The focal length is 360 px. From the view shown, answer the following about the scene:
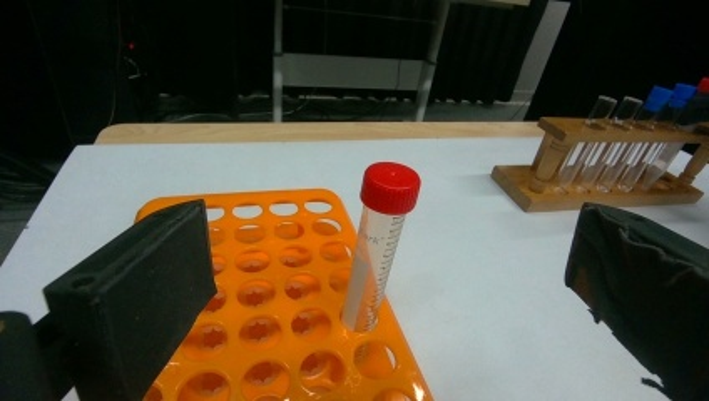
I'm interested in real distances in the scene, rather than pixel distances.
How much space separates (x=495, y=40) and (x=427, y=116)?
68.5 centimetres

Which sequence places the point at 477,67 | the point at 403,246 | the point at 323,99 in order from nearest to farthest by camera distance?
1. the point at 403,246
2. the point at 323,99
3. the point at 477,67

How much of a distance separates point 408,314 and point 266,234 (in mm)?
105

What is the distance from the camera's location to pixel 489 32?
7.589 ft

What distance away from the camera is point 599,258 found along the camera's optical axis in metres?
0.077

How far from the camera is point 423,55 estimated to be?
2.116 meters

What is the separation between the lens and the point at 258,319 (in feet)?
0.541

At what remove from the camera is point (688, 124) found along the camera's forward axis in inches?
13.92

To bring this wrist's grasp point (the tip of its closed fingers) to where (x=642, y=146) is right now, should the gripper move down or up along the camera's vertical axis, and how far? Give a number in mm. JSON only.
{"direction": "up", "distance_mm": 61}

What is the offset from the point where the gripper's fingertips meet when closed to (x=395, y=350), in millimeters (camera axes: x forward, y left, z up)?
(45, -8, -58)

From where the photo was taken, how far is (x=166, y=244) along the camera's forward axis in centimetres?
7.1

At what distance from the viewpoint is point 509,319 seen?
0.797 feet

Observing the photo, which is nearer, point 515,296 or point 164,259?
point 164,259

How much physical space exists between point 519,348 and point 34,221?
347mm

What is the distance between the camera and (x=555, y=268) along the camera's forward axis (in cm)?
29.3

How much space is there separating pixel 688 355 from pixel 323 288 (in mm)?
142

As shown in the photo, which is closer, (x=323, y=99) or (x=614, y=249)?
(x=614, y=249)

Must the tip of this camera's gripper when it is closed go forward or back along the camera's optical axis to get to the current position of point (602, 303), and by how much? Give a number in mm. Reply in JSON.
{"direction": "back", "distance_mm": 37}

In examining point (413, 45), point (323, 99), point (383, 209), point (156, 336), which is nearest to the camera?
point (156, 336)

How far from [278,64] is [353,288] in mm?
1625

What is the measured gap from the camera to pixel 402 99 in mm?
2395

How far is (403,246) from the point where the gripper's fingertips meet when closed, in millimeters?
182

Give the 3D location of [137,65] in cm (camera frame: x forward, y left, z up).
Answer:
(165.1, 99.2, 62.1)

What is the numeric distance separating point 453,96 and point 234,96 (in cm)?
154.7

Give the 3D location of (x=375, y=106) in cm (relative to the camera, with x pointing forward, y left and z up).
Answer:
(229.2, -13.1, 60.2)

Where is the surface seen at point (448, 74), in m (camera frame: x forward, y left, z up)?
(2.398, -0.624, 0.842)

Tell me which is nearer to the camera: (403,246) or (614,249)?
(614,249)
